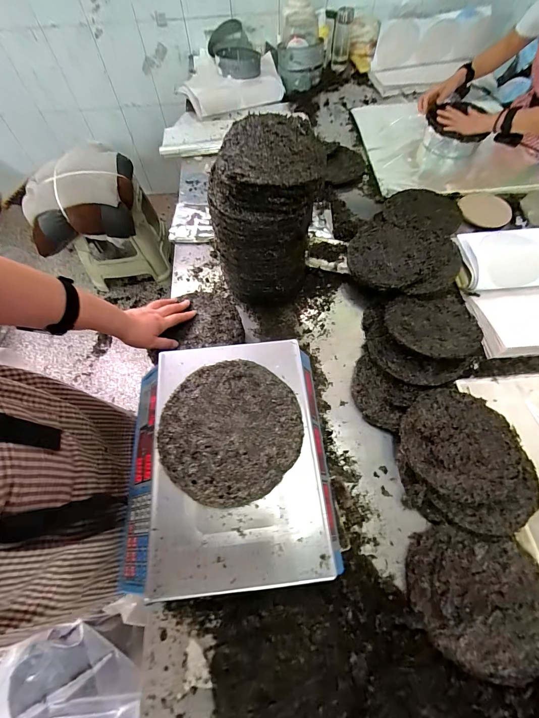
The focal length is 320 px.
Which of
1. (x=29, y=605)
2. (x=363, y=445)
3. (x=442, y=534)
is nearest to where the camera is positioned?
(x=29, y=605)

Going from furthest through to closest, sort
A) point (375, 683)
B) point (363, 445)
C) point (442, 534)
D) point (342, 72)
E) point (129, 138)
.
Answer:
point (129, 138) > point (342, 72) > point (363, 445) > point (442, 534) > point (375, 683)

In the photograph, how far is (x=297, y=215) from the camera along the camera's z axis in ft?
1.87

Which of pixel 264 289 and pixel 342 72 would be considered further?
pixel 342 72

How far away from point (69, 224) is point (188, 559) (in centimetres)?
138.1

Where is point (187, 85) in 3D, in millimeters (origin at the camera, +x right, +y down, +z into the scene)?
(-316, -1054, 1216)

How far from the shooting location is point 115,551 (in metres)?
0.51

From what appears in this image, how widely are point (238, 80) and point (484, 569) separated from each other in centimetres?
160.1

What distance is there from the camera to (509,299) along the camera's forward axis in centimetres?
77.5

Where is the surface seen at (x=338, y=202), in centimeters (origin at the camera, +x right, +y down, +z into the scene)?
(21.2, -47.6, 96.3)

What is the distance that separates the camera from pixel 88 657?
2.483ft

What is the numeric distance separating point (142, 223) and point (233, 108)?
621 mm

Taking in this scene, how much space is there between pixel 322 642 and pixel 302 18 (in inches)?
72.51

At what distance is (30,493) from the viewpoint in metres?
0.38

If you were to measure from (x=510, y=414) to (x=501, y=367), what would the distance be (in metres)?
0.11

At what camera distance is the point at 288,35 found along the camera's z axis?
1.26 m

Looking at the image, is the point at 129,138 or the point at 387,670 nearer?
the point at 387,670

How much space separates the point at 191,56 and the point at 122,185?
1.968 feet

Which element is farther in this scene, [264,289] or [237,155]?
[264,289]

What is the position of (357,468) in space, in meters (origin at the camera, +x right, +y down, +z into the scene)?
(0.170, 0.212, 0.611)

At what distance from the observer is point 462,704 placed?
0.45 metres

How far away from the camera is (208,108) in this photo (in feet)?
3.80

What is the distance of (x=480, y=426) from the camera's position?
57.9 centimetres
